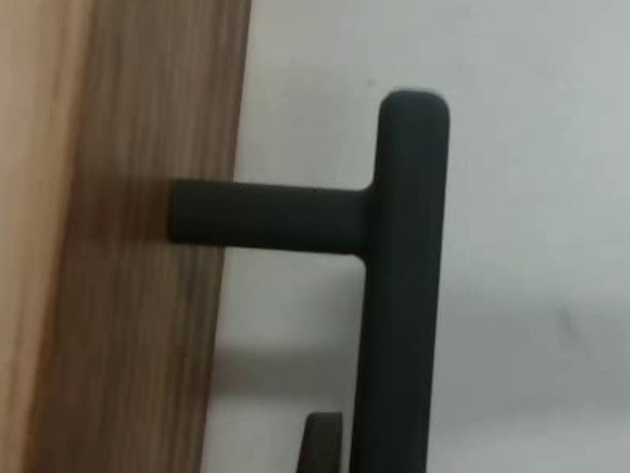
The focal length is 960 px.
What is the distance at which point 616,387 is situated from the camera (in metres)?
0.247

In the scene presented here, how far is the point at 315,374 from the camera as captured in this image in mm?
250

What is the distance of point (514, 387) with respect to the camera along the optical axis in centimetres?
25.2

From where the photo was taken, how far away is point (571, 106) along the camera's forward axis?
265 millimetres

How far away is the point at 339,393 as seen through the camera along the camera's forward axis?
0.248m

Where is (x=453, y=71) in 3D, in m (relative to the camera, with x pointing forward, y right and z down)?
(0.272, 0.039, -0.047)

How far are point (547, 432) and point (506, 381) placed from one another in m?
0.017

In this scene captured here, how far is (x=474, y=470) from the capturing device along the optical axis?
24.7 centimetres

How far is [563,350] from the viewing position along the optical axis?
0.826 feet

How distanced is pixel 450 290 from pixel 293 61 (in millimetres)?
79

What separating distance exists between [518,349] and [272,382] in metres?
0.066

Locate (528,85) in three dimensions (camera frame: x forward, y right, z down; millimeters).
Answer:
(268, 60, -42)

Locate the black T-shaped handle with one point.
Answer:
(397, 299)

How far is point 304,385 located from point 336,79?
88mm

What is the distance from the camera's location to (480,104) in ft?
0.880
